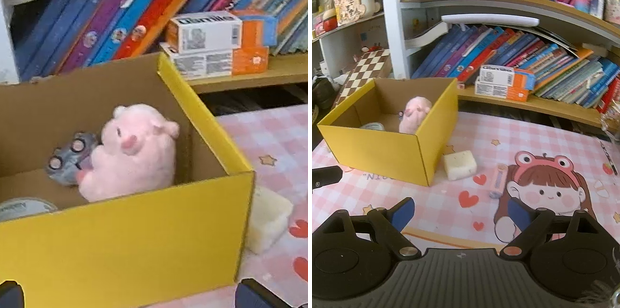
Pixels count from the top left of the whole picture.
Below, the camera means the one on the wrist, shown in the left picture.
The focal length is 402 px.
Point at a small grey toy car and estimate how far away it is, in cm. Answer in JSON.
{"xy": [68, 158], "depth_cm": 39.9}
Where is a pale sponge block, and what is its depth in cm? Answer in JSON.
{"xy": [270, 219], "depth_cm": 33.4}
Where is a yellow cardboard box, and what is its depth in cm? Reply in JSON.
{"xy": [76, 249], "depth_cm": 25.1}
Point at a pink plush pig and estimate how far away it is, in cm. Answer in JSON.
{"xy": [130, 155], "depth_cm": 32.1}
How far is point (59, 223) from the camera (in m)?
0.233
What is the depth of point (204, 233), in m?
0.269
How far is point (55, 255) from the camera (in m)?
0.251
